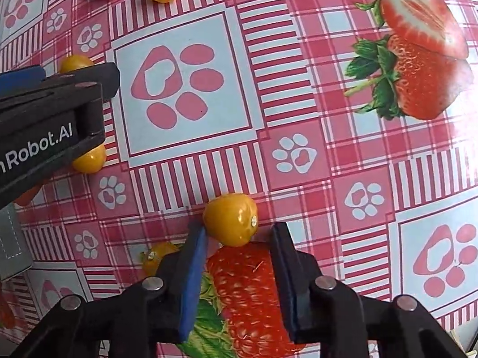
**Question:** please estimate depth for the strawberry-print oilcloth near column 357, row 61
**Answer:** 119 millimeters.

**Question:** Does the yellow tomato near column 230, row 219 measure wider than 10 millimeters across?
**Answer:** Yes.

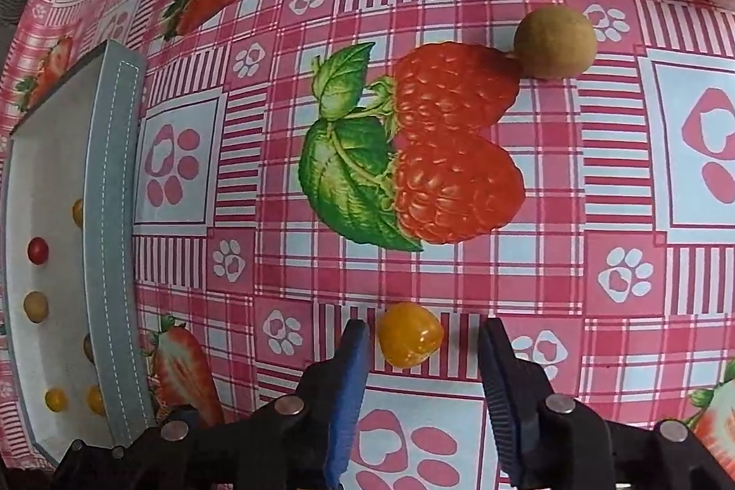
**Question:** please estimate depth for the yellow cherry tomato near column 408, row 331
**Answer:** 118 millimeters.

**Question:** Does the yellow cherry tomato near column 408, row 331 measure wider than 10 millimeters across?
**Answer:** Yes.

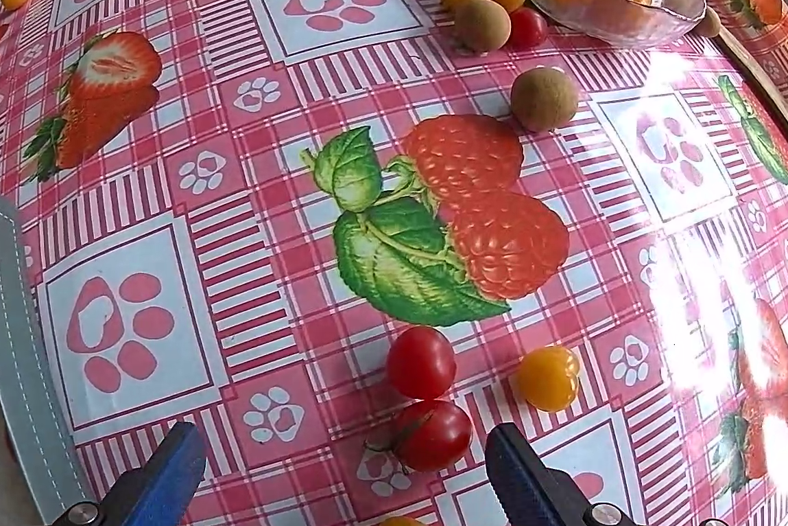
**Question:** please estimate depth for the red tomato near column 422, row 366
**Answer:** 120 millimeters.

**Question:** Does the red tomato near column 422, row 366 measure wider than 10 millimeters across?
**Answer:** Yes.

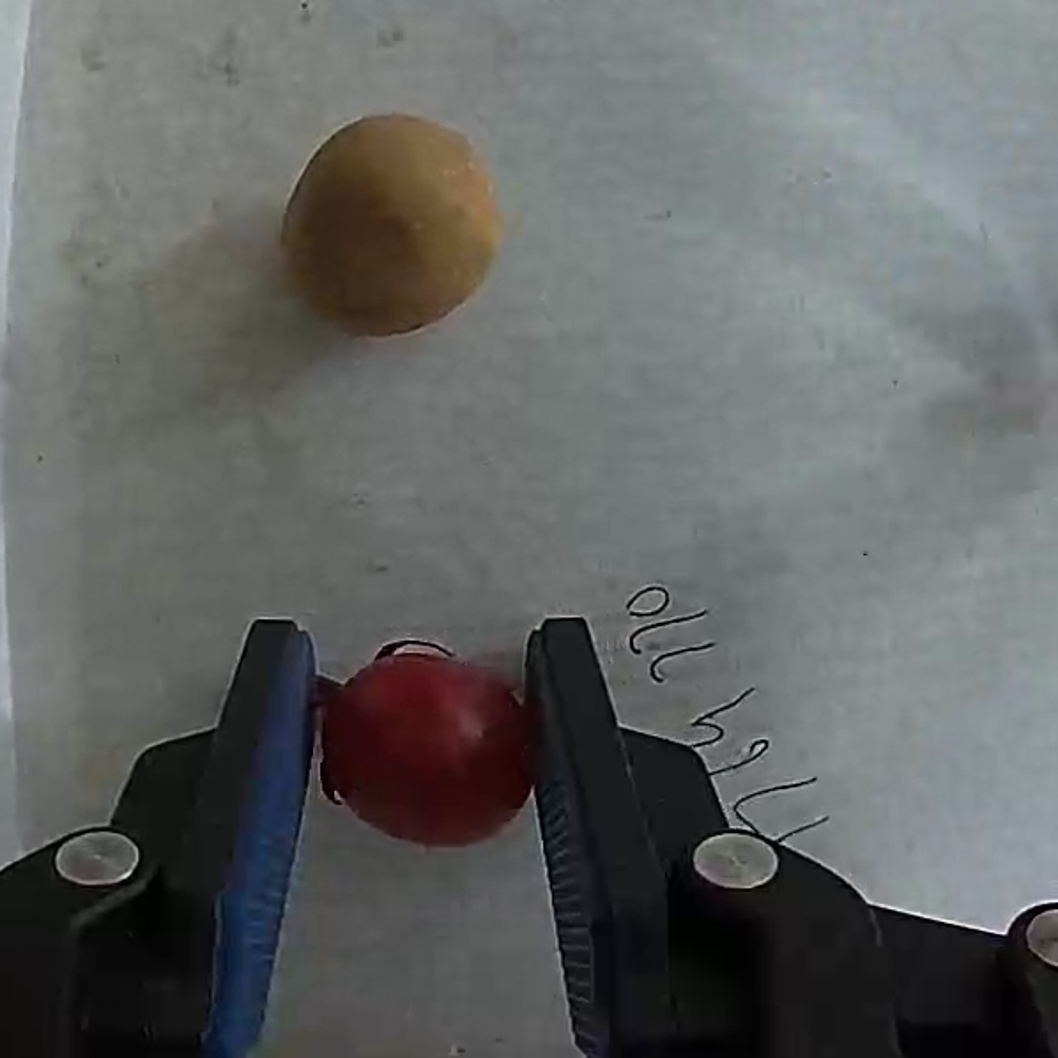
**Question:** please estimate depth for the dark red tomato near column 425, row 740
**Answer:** 107 millimeters.

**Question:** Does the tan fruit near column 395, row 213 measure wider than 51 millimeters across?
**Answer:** No.

